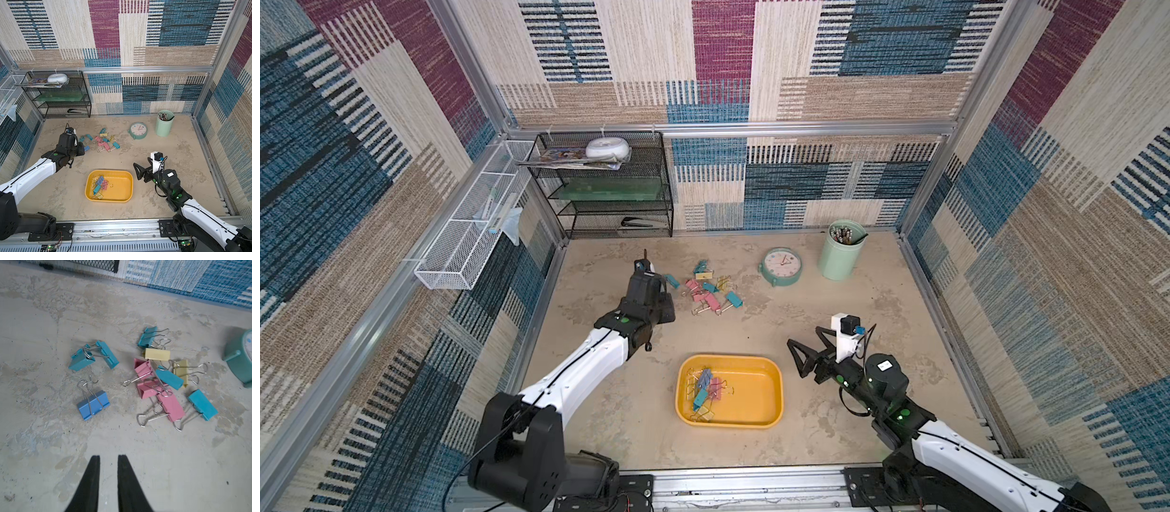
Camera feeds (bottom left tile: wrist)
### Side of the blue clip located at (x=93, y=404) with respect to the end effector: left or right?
Left, as far as I can tell.

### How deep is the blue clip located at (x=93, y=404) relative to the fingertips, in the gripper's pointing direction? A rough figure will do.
It's 13 cm.

